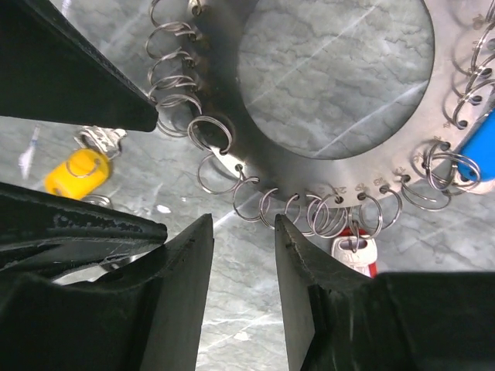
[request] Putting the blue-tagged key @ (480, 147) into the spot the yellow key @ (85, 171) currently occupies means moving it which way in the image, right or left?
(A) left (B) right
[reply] (A)
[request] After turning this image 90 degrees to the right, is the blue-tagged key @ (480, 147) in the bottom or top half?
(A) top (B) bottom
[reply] (B)
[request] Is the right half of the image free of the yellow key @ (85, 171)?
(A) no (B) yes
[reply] (B)
